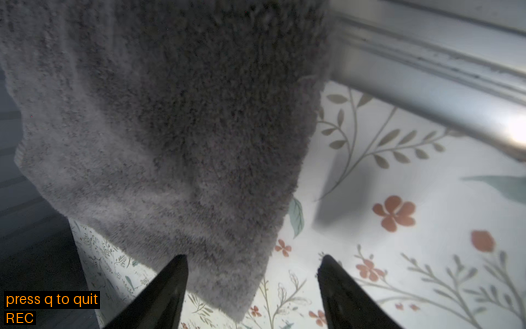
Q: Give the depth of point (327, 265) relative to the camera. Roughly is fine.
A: approximately 9 centimetres
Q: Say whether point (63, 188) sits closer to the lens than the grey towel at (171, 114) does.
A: no
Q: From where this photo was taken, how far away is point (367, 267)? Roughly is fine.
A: approximately 10 centimetres
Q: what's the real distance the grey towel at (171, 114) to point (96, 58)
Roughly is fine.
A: approximately 6 centimetres
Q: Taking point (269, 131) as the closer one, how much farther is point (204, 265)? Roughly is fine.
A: approximately 4 centimetres
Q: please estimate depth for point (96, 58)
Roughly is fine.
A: approximately 10 centimetres
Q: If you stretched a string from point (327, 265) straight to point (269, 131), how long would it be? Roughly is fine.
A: approximately 7 centimetres
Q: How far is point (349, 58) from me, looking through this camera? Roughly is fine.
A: approximately 8 centimetres
